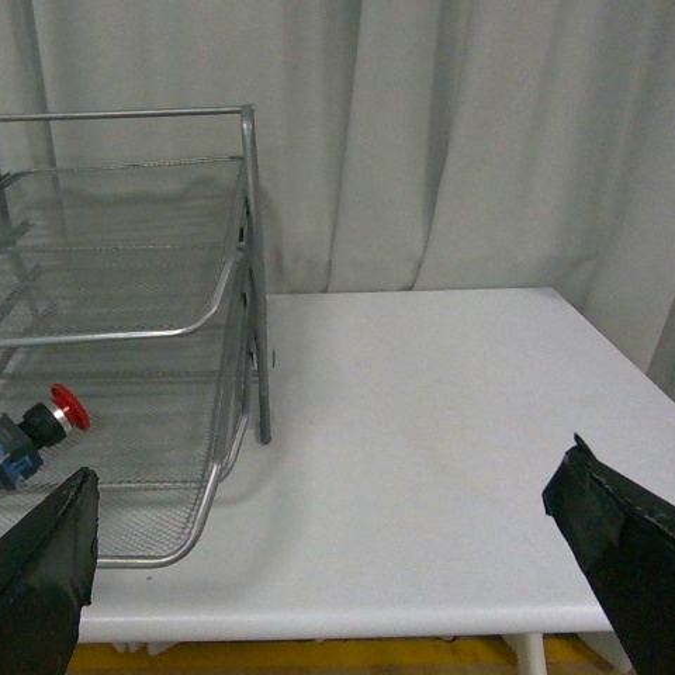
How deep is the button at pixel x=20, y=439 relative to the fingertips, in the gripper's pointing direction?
19.2 centimeters.
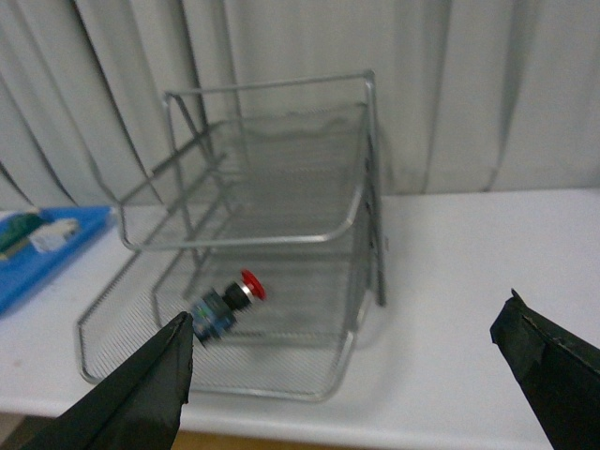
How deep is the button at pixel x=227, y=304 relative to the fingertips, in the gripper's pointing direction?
20.1 centimeters.
